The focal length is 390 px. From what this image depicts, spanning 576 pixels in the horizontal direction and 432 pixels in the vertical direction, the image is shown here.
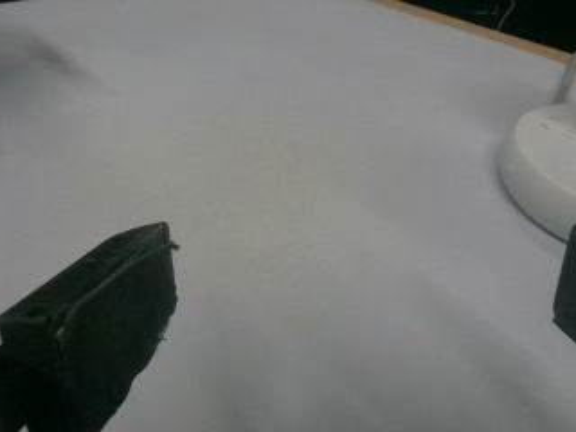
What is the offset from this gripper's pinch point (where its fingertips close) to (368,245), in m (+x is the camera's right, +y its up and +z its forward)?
(0.021, -0.008, 0.081)

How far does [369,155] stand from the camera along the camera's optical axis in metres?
0.247

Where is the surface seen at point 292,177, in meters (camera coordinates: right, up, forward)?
(0.003, 0.023, 0.231)

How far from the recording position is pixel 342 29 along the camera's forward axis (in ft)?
1.365

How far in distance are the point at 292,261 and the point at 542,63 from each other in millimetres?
341

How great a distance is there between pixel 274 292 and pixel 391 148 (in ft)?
0.437

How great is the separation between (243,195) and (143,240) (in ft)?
0.463

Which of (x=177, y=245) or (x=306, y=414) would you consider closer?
(x=306, y=414)

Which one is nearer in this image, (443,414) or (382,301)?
(443,414)

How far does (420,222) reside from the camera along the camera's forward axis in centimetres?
20.3

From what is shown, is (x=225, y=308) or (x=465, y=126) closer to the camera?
(x=225, y=308)

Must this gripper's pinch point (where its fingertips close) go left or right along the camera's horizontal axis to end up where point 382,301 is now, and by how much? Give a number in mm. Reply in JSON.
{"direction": "right", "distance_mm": 22}

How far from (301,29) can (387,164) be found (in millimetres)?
245

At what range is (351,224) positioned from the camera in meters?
0.202

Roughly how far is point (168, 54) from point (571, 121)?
323 mm

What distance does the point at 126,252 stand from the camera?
76 millimetres

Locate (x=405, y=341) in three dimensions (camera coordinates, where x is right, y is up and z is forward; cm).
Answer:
(4.8, -5.0, 15.4)

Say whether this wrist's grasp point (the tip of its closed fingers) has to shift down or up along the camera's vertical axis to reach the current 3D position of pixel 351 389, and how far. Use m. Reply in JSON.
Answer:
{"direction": "down", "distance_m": 0.057}

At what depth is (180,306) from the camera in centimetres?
17.0

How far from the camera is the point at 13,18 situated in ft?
1.390

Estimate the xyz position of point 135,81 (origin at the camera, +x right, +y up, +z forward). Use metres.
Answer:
(-0.120, 0.107, 0.323)

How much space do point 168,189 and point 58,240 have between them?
58 mm

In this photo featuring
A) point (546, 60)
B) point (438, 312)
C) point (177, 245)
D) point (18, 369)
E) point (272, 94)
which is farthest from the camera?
point (546, 60)

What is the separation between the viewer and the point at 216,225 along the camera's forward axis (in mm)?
204

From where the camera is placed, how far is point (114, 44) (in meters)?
0.381

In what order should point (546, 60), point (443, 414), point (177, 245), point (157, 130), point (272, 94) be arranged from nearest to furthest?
point (443, 414)
point (177, 245)
point (157, 130)
point (272, 94)
point (546, 60)

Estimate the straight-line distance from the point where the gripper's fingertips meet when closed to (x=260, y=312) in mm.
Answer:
71
